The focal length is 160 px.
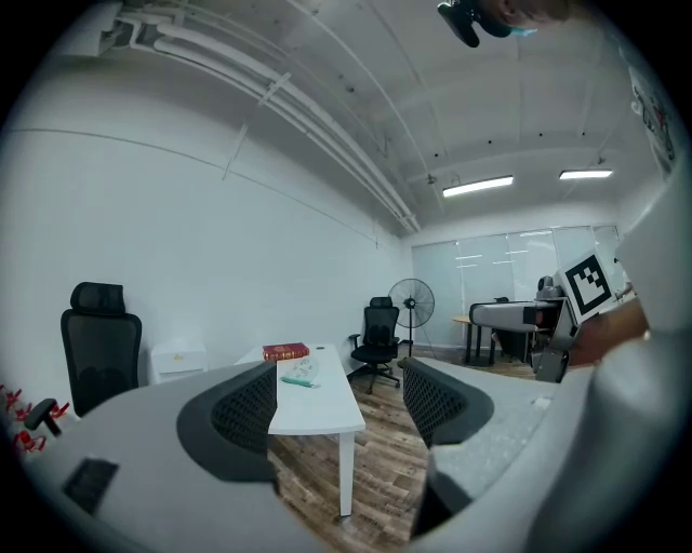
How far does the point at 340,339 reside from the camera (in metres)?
2.028

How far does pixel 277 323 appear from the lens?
1.389 meters

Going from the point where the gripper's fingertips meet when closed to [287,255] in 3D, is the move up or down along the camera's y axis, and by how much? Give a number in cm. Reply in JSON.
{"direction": "up", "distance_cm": 27.1}

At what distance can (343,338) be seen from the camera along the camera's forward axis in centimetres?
207.0

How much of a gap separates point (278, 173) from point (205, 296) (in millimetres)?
1389

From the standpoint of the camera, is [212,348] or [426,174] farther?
[426,174]

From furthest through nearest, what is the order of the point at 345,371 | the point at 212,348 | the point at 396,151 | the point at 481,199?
the point at 481,199 > the point at 396,151 > the point at 345,371 > the point at 212,348

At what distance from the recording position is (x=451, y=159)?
254.9cm

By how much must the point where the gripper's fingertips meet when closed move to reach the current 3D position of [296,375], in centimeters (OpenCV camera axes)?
(-23.5, 40.6, 57.1)

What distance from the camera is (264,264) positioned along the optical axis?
134.6cm

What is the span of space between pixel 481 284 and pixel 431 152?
2.917 metres

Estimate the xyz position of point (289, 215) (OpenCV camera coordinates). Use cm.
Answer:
(-58.4, -64.9, 158.7)

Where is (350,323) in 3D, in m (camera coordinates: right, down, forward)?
(0.077, 0.646, 2.233)

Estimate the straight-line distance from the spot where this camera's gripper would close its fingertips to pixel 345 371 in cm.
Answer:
229.3

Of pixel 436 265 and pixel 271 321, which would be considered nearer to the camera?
pixel 271 321

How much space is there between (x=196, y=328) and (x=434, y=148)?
4.289 m

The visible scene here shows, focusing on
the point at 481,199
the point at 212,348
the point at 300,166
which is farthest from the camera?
the point at 481,199

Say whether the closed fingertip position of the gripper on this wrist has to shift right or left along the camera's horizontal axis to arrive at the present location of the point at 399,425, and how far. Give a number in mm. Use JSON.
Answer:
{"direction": "right", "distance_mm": 476}

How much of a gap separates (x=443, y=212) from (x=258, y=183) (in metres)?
3.892

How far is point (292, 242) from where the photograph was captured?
1.598 metres

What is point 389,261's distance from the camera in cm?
347.6

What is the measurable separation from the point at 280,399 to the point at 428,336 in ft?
12.368

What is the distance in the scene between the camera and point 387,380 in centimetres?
199.6

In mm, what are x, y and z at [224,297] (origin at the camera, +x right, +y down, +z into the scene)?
(-912, 151, 1061)

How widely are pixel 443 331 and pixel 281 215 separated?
3.804 meters

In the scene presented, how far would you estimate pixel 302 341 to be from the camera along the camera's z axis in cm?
157.8

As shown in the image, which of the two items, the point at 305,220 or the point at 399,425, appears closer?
the point at 399,425
